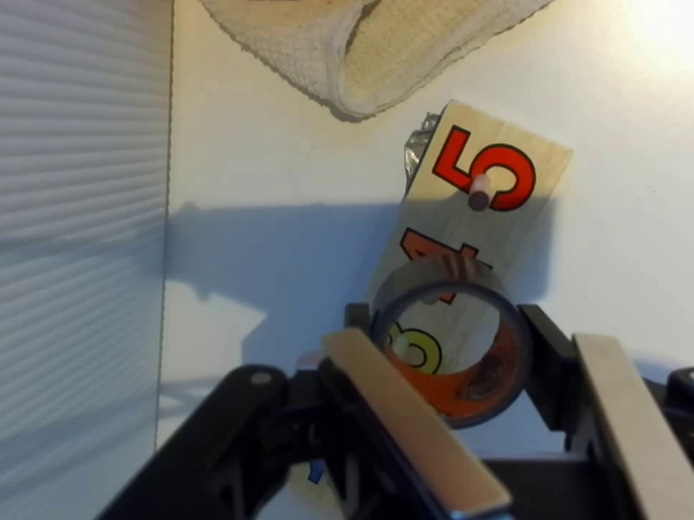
Is the spot at pixel (0, 30) nearer the camera than the spot at pixel (517, 72) is? Reply YES or NO.
YES.
How far back from the lens is the spot at pixel (177, 162) (centimeters)?
27.2 centimeters.
Tell me the distance from the viewpoint to the spot at pixel (580, 330). Measure in centimeters.
23.6 centimeters.
From where this photo was taken, how far away is the spot at pixel (565, 305) (centimeters)?
23.5 centimeters.
What distance is there between the spot at pixel (565, 305) and the spot at pixel (219, 27) (centimeters)?
20.3 centimeters.
Is the spot at pixel (174, 492) located more distant from the camera compared to the spot at pixel (219, 27)? Reply YES or NO.
NO.
